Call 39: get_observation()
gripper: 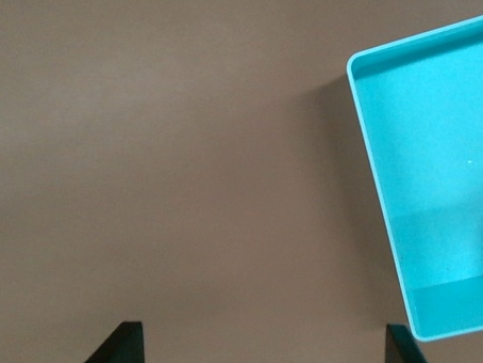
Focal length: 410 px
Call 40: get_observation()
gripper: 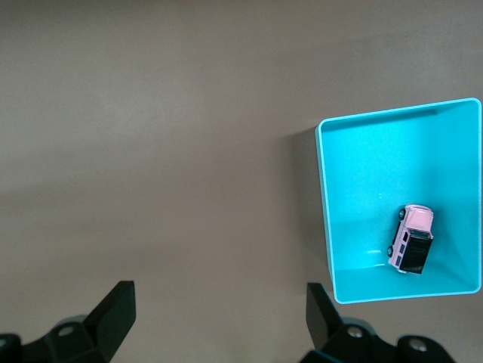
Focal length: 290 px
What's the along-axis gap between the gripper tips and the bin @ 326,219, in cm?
That'd be 33.2 cm.
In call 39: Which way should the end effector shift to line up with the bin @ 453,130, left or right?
The answer is right.
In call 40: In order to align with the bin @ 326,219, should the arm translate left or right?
My answer: right.
